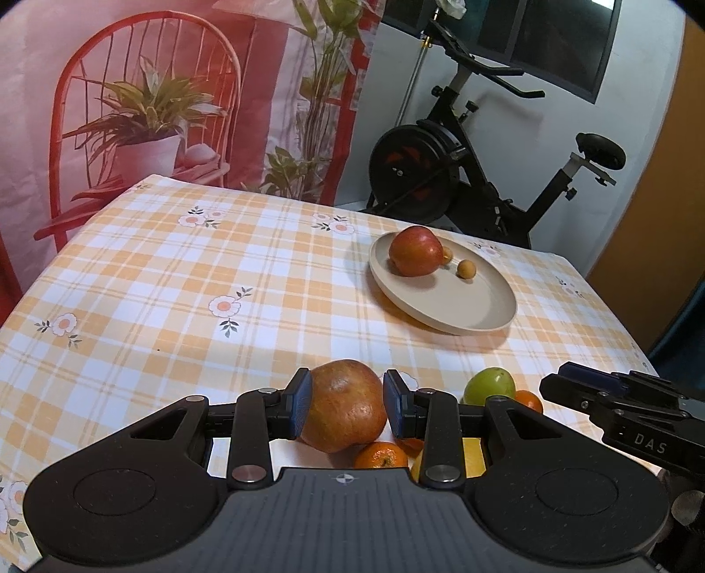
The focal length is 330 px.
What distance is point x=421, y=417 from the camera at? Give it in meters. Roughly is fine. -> approximately 0.10 m
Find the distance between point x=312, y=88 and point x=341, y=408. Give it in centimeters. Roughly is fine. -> approximately 85 cm
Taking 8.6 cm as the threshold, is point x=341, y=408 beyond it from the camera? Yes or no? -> yes
